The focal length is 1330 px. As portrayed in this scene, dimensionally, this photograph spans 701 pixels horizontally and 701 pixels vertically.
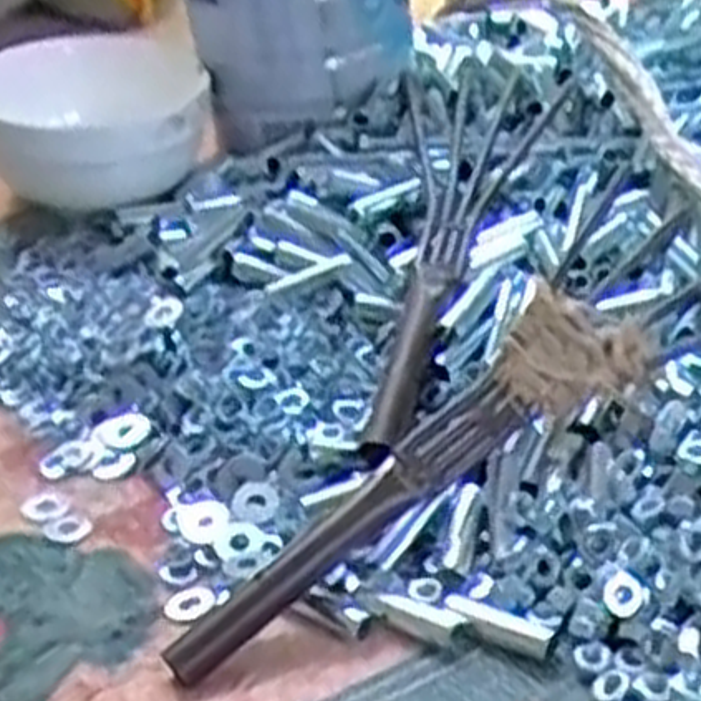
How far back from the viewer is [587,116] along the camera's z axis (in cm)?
72.2

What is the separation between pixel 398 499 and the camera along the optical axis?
1.605ft

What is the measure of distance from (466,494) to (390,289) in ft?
0.45

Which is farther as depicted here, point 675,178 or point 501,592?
point 675,178

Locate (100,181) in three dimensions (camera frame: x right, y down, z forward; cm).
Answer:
(-13.0, -8.8, 72.3)

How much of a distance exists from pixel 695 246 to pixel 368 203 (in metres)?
0.16

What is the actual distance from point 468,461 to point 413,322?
97mm

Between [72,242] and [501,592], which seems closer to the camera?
[501,592]

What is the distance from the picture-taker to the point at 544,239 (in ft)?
2.07

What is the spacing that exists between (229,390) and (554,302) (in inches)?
5.71

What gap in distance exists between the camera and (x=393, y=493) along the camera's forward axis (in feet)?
1.60

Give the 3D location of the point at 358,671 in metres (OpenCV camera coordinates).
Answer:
(0.003, 0.112, 0.459)

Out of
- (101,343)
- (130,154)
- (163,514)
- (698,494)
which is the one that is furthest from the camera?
(130,154)

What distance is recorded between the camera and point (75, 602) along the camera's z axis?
1.630ft

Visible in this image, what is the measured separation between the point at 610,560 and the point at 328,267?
0.22m

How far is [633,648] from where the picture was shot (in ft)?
1.45

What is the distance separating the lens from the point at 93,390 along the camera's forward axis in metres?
0.60

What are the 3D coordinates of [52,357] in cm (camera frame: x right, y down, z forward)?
(-13.6, 0.4, 62.8)

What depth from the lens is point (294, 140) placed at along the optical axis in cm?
73.9

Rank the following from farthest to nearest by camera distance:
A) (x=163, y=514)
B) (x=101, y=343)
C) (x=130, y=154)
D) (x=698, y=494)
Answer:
1. (x=130, y=154)
2. (x=101, y=343)
3. (x=163, y=514)
4. (x=698, y=494)

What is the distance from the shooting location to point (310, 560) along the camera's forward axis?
1.542ft

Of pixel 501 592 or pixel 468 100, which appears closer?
pixel 501 592

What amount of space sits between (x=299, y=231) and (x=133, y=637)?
244mm
